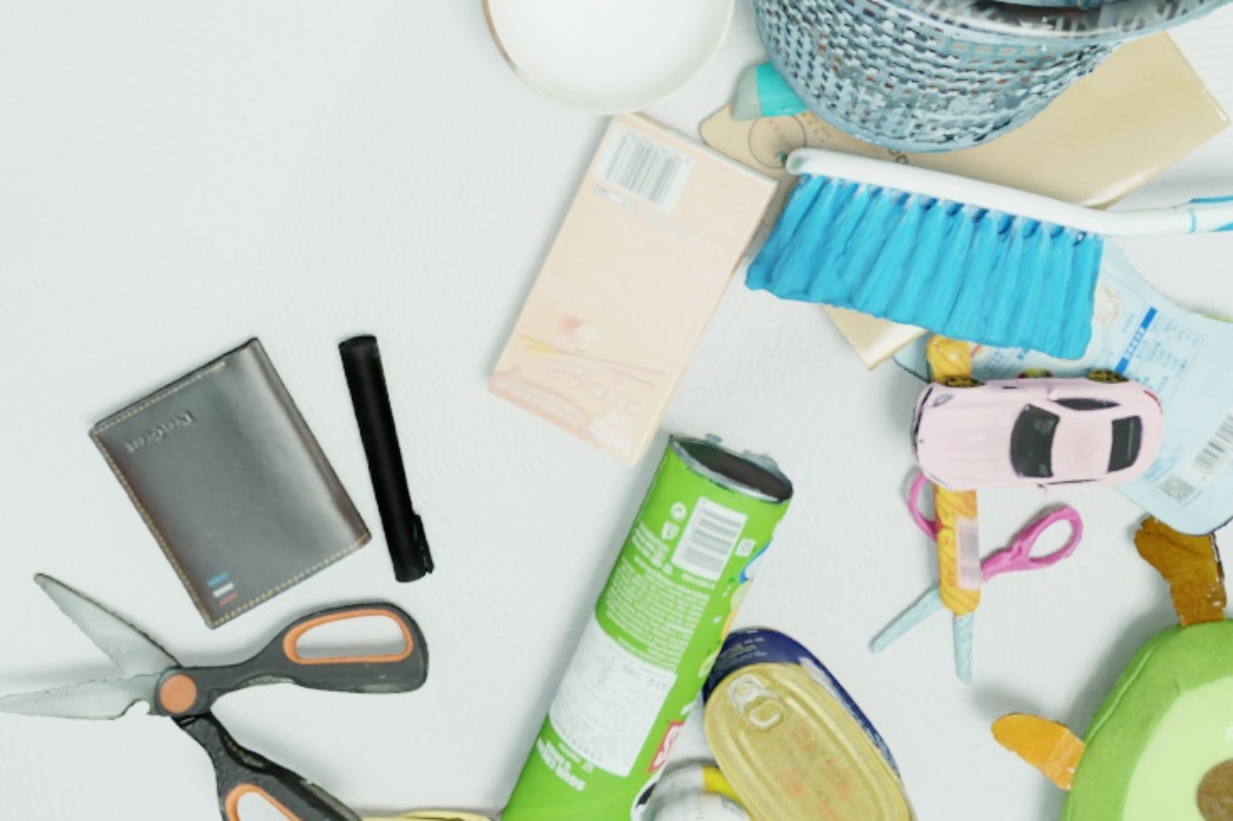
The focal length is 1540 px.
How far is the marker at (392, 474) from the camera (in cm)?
78.5
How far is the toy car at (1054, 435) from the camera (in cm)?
73.5
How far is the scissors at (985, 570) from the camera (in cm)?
81.0
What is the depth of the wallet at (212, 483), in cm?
78.3
